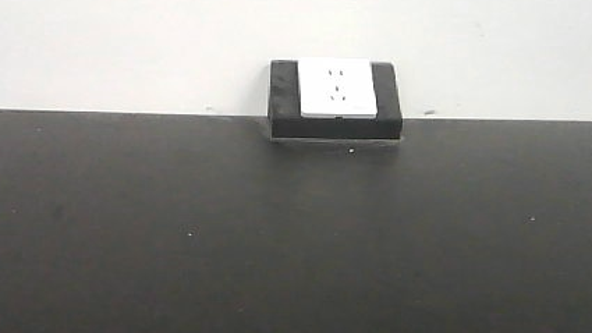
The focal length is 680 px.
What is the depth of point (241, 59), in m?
0.816
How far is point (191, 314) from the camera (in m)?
0.437
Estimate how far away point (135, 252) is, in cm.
51.1
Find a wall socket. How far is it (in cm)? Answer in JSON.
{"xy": [337, 88], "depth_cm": 78.1}
